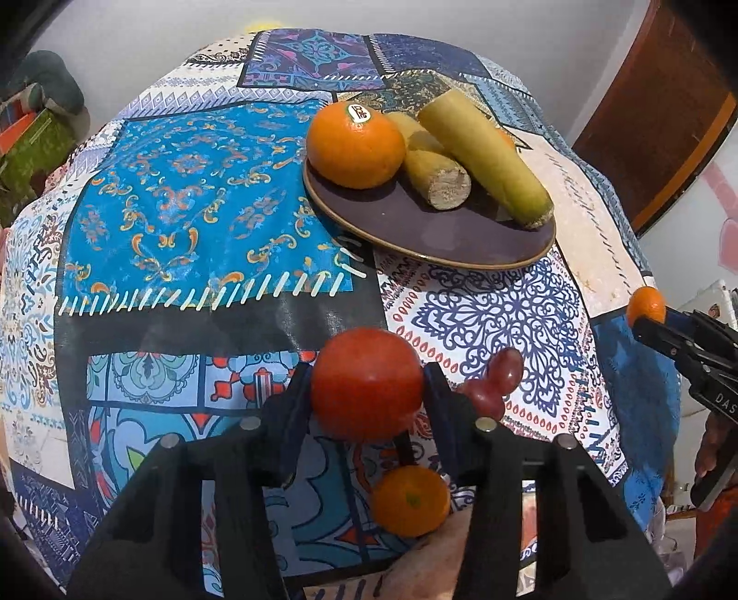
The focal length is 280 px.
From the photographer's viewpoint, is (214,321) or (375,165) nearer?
(214,321)

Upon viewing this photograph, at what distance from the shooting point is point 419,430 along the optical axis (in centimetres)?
12.5

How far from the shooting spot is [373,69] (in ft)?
1.077

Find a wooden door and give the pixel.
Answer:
(664, 139)

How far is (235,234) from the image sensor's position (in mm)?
153

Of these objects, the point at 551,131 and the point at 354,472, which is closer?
the point at 354,472

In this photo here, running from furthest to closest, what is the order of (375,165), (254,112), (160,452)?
1. (254,112)
2. (375,165)
3. (160,452)

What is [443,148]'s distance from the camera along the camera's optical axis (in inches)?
6.63

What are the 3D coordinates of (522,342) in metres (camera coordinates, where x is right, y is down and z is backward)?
(0.093, 0.027, -0.154)

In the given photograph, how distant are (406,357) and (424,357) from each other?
4.0cm

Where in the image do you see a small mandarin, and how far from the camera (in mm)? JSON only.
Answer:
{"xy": [410, 501], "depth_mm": 89}

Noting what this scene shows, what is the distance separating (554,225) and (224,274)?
224 mm

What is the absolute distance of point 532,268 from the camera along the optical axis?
0.177 meters

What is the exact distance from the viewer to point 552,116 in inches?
52.86

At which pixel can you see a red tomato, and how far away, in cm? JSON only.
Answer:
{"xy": [364, 369], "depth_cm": 9.7}

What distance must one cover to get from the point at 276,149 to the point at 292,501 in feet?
0.752

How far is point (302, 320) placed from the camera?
0.140m

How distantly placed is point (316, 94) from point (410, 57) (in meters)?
0.217

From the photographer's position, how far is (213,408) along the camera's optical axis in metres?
0.111

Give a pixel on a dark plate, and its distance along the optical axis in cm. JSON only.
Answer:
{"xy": [415, 222], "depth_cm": 17.3}

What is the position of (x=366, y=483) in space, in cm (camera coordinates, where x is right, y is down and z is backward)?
(-0.2, 8.5, -11.0)
